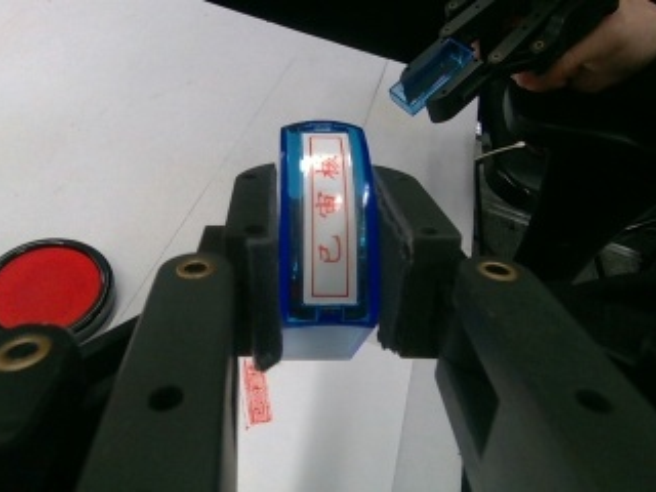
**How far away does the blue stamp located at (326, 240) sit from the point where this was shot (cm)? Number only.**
8.4

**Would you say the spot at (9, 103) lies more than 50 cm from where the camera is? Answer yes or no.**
No.

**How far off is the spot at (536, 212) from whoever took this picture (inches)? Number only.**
17.1

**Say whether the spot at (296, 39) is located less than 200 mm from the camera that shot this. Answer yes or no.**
No.

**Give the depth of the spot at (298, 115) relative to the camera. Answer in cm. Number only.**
39.8

